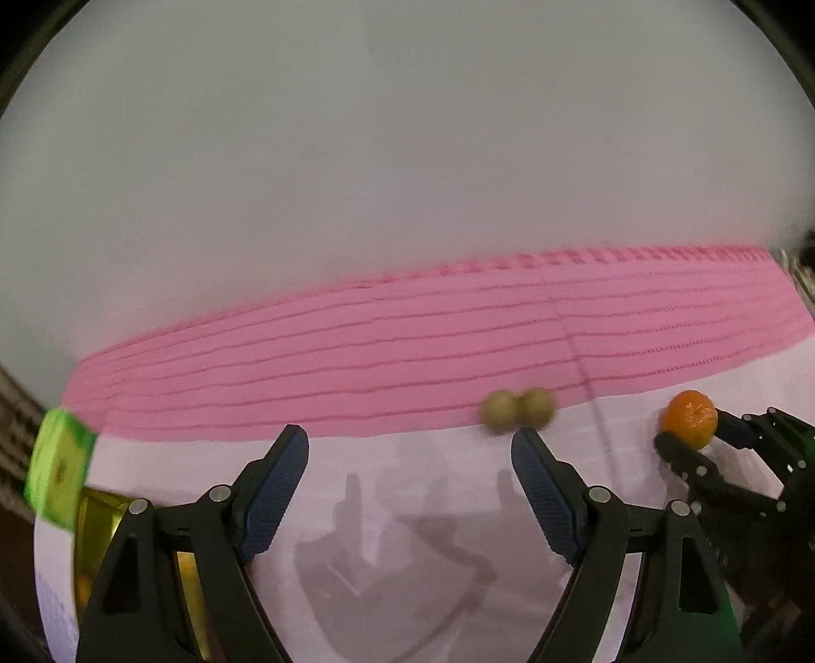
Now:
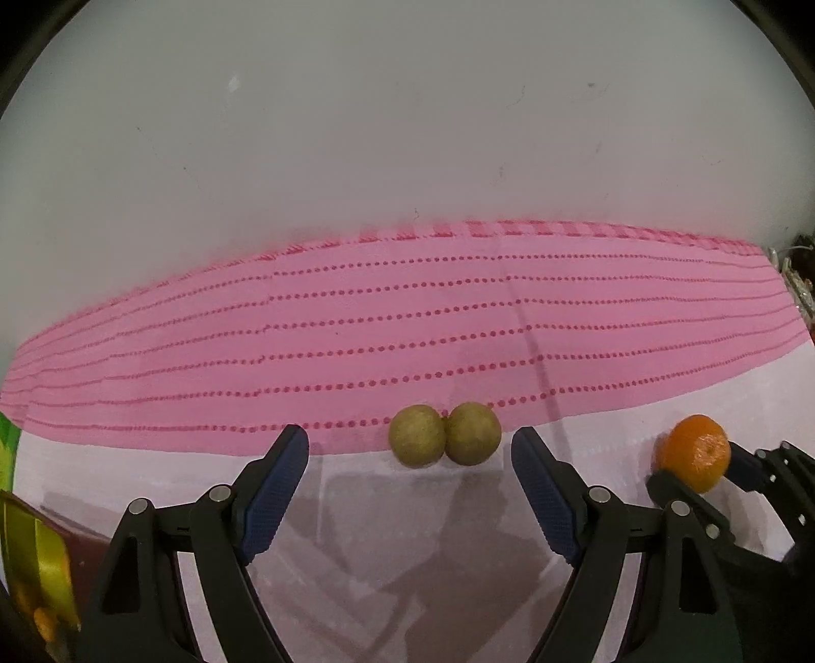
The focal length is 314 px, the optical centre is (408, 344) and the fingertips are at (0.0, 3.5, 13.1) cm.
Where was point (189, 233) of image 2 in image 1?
[290, 265]
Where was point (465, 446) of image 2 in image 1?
[533, 416]
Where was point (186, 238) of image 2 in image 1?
[286, 269]
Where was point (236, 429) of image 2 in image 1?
[356, 419]
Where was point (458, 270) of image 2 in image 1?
[513, 295]
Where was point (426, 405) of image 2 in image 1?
[505, 390]
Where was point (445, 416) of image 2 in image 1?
[518, 397]
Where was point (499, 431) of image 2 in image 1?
[554, 406]
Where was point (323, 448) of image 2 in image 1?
[430, 427]
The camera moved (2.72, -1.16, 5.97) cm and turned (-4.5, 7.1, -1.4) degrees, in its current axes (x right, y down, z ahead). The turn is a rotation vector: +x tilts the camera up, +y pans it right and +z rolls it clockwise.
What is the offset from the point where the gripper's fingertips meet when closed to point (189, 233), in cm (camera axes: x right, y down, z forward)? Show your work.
In image 1: (290, 265)
Lens distortion: too large to triangulate
Depth ≈ 18.3 cm
Right of the camera ≈ -16.5 cm
Down from the camera ≈ -8.4 cm
Offset = (right, down, depth) - fingertips = (-16.5, -8.4, 18.3) - (0.0, 3.5, 13.1) = (-16.5, -11.9, 5.2) cm
If I closed now, would that point be between the fingertips? no
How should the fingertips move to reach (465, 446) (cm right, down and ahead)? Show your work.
In image 1: (533, 416)
Lens distortion: small
Corrected for the turn = (533, 416) rotated by (4.5, -7.1, 1.4) degrees = (487, 391)
Parallax in y = 391 - 446 = -55 px
Pixels from centre = 391 - 344 = 47 px
Depth = (focal length · move down - pixels from centre · move ahead) / parallax = (314 · (-1.16) - 47 · 5.97) / (-55) = (-364.24 - 280.59) / (-55) = -644.83 / (-55) = 11.7 cm
Right of the camera ≈ 2.2 cm
Down from the camera ≈ 4.0 cm
Offset = (right, down, depth) - fingertips = (2.2, 4.0, 11.7) - (0.0, 3.5, 13.1) = (2.2, 0.5, -1.4) cm
If I closed now, would that point be between the fingertips? maybe
